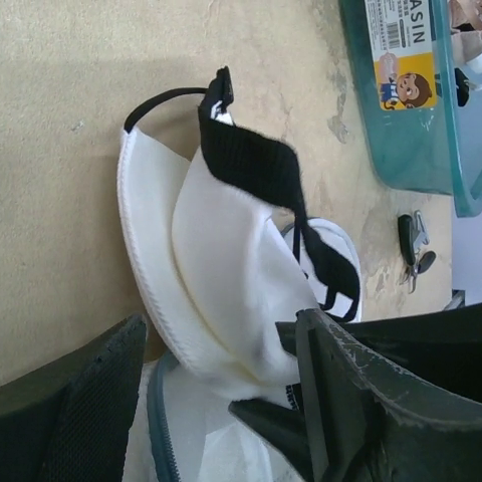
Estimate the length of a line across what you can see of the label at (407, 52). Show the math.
Physical span ≈ 4.5 cm
Edge pixels: (372, 56), (431, 50)
Span in pixels = √((431 - 372)² + (56 - 50)²) = 59 px
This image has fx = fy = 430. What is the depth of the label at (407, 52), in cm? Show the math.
Depth = focal length · physical span / span in pixels = 430 · 4.5 / 59 = 32.8 cm
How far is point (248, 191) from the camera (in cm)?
16.5
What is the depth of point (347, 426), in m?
0.09
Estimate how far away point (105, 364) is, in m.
0.10
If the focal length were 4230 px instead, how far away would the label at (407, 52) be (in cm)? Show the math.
Depth = focal length · physical span / span in pixels = 4230 · 4.5 / 59 = 322.6 cm
